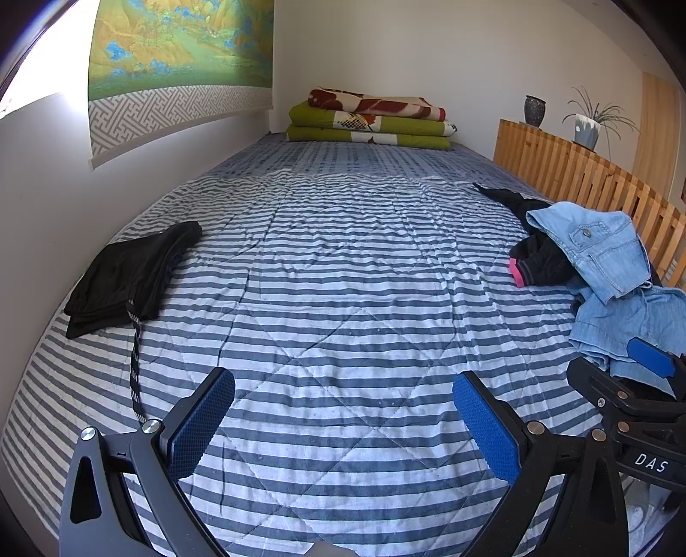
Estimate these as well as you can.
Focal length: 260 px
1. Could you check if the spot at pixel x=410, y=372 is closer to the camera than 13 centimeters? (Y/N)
N
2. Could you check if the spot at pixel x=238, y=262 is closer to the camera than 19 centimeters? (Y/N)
N
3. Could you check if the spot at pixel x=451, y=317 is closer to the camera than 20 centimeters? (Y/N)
N
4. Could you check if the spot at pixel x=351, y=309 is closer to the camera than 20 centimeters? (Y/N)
N
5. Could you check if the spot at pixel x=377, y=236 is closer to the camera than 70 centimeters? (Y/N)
Y
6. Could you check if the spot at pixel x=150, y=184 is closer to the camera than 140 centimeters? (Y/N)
Y
